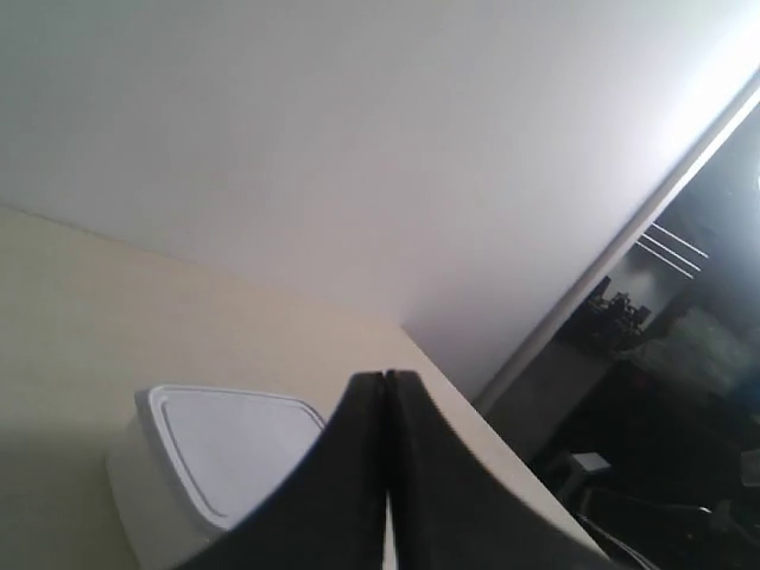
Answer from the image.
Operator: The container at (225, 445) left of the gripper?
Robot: Yep
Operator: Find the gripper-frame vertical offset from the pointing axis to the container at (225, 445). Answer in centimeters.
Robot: Move the gripper 19.0 centimeters down.
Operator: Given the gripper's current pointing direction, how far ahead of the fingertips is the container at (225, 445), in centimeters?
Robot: The container at (225, 445) is 23.2 centimeters ahead.
